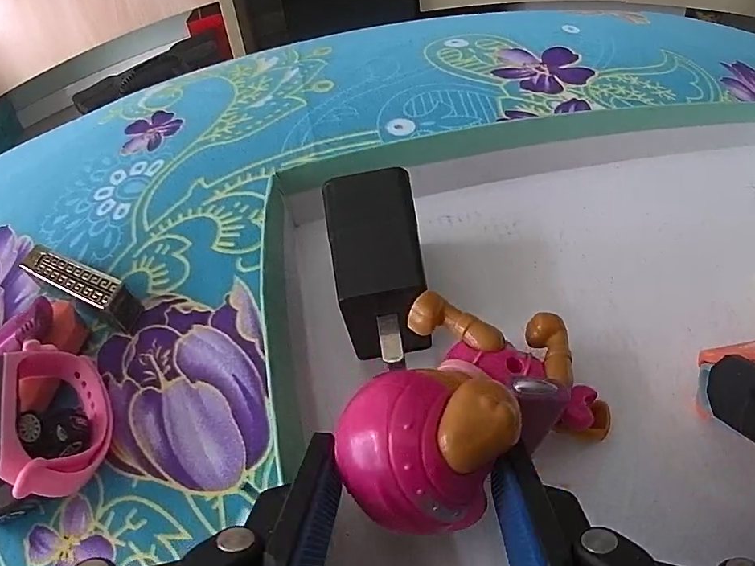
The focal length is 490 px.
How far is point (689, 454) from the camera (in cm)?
13.8
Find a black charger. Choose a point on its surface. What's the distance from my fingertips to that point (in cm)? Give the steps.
Where the fingertips would meet: pixel (410, 445), depth ≈ 13.1 cm
Black charger: pixel (375, 265), depth ≈ 14.6 cm
Ahead = object depth - fingertip depth = 14.6 - 13.1 = 1.5 cm
Right of the fingertips ≈ -1.1 cm
Down from the fingertips ≈ -5.0 cm
Total distance = √(ahead² + right² + down²) = √(1.5² + (-1.1)² + (-5.0)²) = 5.3 cm
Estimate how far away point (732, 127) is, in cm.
22.1
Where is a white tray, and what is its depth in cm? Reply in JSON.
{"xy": [604, 201], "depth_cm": 20.8}
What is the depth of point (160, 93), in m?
0.290
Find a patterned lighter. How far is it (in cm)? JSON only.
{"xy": [81, 289], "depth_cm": 17.9}
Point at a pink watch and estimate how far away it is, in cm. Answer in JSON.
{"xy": [49, 418], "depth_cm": 13.7}
